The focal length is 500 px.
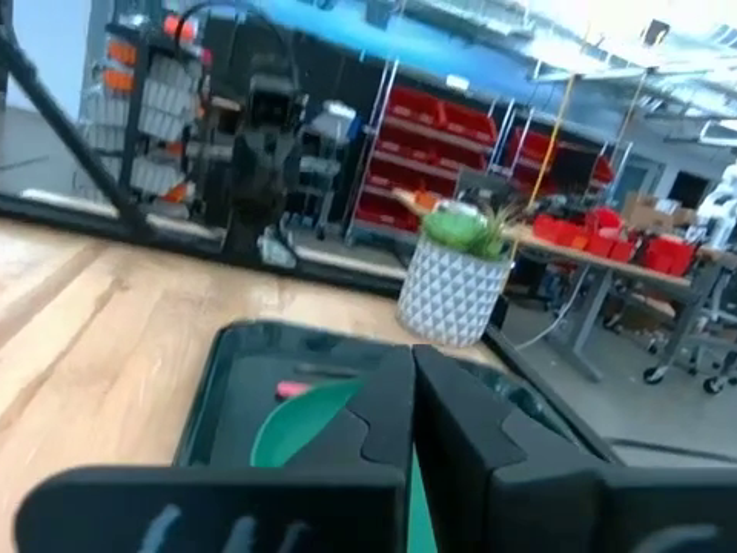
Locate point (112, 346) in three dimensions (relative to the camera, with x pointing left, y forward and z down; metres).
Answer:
(0.227, 0.436, 0.062)

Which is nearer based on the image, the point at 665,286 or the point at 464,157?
the point at 665,286

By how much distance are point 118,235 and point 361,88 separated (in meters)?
3.294

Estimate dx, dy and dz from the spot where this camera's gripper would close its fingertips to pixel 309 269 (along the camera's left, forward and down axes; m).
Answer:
(0.100, 0.656, -0.030)

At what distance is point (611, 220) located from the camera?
2864 millimetres

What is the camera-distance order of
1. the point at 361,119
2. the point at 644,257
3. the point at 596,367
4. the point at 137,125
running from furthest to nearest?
the point at 361,119 > the point at 596,367 > the point at 644,257 > the point at 137,125

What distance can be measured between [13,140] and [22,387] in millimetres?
3760

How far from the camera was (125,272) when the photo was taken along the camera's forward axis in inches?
23.44

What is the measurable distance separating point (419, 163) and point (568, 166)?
1.199m

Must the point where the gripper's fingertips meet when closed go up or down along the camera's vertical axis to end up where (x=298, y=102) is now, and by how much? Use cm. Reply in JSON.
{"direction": "up", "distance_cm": 21.8}

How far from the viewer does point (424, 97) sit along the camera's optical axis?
3.766 m

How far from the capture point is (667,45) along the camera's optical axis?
4185mm

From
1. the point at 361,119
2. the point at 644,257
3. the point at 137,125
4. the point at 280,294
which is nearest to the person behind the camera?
the point at 280,294

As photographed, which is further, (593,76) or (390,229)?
(593,76)

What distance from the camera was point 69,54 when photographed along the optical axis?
11.852 feet

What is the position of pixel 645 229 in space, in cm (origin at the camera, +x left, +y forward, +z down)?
(-162.8, 294.1, -27.5)

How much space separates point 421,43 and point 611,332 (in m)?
2.939

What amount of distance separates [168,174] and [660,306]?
3.683 m

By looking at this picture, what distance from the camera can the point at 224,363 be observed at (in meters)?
0.445

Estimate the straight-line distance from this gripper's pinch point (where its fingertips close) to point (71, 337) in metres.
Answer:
0.420

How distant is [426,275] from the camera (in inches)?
26.07

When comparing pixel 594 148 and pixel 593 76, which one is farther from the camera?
pixel 593 76

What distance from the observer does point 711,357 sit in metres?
3.823

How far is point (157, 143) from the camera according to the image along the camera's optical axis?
2492 millimetres

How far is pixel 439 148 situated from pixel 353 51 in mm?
972

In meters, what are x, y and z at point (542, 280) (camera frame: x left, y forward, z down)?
(-1.357, 3.905, 0.030)

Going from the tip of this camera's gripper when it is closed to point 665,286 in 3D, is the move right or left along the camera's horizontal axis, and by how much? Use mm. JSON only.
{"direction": "right", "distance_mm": 1787}
